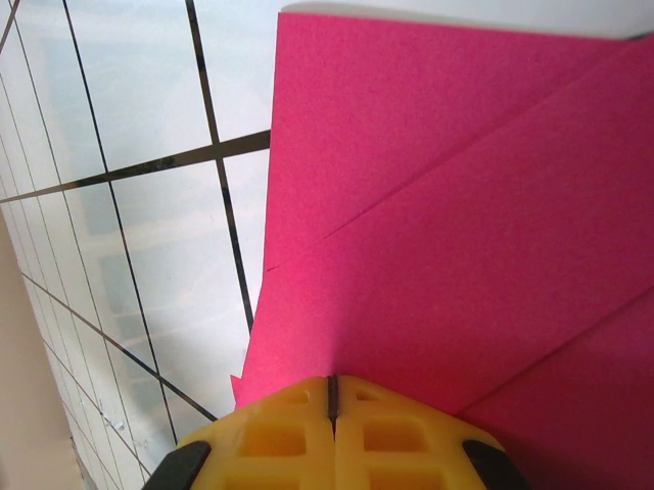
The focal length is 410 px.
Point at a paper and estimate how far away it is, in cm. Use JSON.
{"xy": [460, 230], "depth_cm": 6.2}
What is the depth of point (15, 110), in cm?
29.8
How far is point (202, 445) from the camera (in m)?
0.062
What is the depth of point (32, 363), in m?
0.605
